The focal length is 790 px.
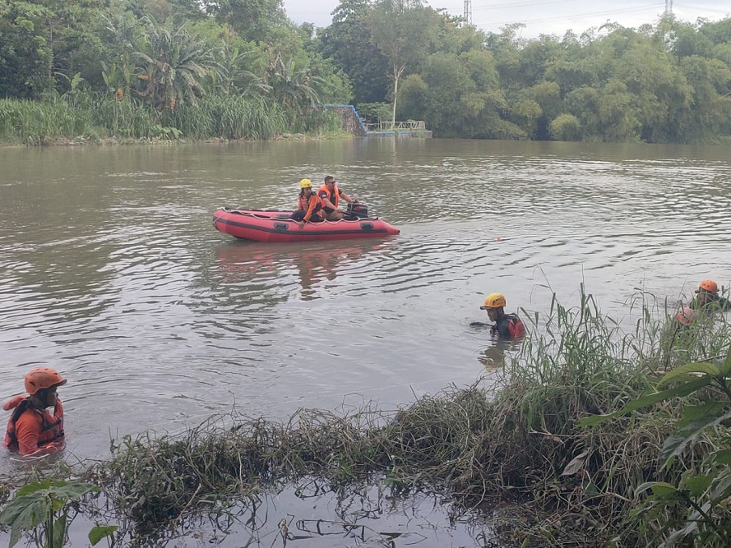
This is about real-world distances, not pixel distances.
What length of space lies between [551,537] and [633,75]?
145ft

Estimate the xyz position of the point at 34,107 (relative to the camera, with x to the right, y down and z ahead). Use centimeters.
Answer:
(-1104, -558, 2656)

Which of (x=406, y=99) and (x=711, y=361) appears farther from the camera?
(x=406, y=99)

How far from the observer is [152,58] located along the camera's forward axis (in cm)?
2989

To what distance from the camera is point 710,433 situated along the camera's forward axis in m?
3.13

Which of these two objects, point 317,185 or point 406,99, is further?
point 406,99

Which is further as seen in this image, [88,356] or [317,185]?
[317,185]

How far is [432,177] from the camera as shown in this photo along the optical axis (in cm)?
2055

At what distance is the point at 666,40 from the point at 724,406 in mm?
52786

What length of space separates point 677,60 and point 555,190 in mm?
34360

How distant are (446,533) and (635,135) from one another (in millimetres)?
43643

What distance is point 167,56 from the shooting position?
30200 millimetres

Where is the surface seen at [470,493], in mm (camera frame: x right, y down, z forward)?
(498, 1039, 3753)

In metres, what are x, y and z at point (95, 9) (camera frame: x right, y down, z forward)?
(-10.43, -10.24, 30.75)

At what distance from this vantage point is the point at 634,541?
10.0ft

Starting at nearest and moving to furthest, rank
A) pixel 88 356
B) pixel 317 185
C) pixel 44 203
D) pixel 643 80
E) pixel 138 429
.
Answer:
pixel 138 429 → pixel 88 356 → pixel 44 203 → pixel 317 185 → pixel 643 80

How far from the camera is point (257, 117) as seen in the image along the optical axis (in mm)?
33214

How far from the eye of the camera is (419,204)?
15479mm

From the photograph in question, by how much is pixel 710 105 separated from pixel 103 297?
44.1 m

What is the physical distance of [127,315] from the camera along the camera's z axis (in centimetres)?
756

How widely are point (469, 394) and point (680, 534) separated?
177 centimetres

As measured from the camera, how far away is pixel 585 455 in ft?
11.5

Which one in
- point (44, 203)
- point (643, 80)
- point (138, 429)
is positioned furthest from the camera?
point (643, 80)
